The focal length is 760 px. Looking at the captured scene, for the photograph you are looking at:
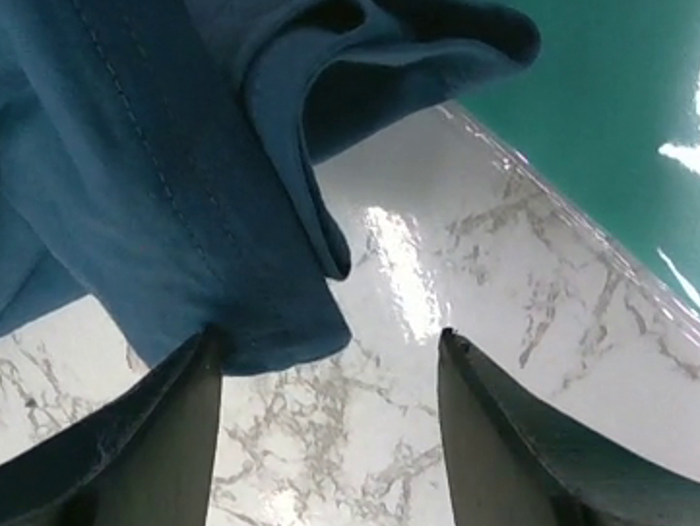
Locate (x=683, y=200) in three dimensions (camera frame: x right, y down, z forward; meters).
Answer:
(0.070, -0.013, 0.158)

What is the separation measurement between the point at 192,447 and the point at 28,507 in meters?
0.049

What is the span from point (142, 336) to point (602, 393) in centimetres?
11.0

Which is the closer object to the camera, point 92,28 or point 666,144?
point 92,28

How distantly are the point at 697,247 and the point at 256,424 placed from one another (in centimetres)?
13.1

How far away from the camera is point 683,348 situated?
0.568 ft

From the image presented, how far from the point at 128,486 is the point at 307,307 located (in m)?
0.060

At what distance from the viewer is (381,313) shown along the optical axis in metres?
0.195

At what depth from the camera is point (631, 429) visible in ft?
0.612

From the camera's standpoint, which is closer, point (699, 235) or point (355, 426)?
point (699, 235)

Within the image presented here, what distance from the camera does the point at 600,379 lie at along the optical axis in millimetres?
184

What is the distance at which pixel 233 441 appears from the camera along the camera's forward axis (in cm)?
23.3

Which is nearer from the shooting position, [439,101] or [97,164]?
[97,164]

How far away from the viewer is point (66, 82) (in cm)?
11.9

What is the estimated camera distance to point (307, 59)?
0.120m

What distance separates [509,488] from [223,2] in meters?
0.095

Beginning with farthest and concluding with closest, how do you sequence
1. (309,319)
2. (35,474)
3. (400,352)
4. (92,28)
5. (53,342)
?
(53,342) > (400,352) > (309,319) > (92,28) > (35,474)

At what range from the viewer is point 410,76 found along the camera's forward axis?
0.145 m

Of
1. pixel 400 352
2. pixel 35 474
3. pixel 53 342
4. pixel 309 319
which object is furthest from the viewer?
pixel 53 342

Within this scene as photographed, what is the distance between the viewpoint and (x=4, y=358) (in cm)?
25.1

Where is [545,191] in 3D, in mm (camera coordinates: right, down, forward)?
(43, -16, 167)

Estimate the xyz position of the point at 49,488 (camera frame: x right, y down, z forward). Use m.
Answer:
(-0.031, 0.023, 0.078)

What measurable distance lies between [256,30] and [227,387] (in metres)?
0.126
